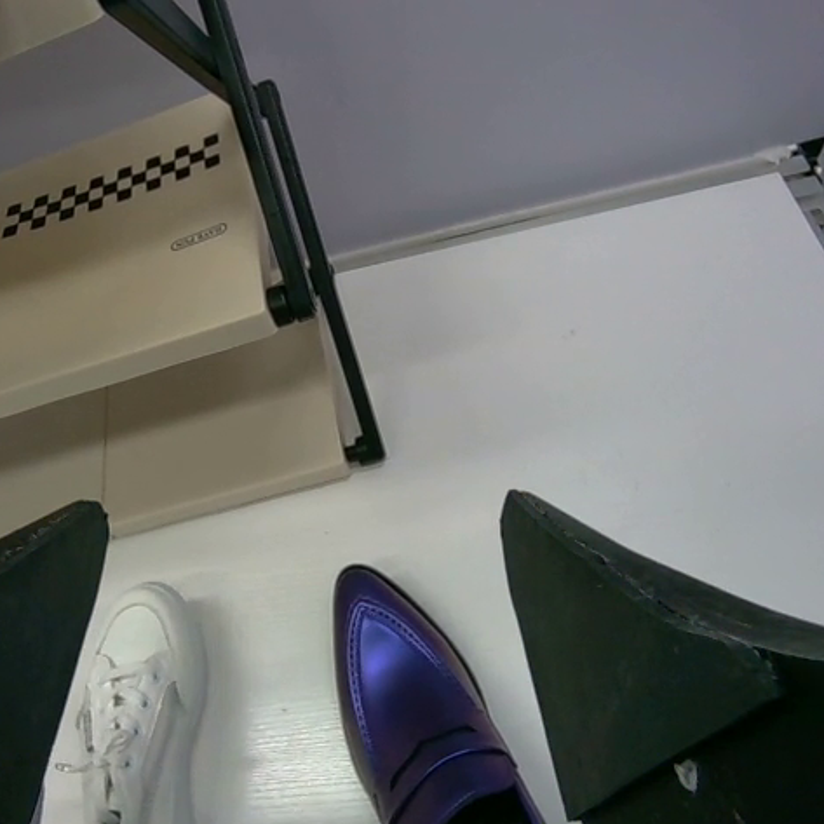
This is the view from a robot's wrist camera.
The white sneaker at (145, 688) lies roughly 41.1 cm from the fingertips.
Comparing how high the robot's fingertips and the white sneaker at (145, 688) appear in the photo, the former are higher.
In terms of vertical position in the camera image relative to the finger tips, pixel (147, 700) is further down.
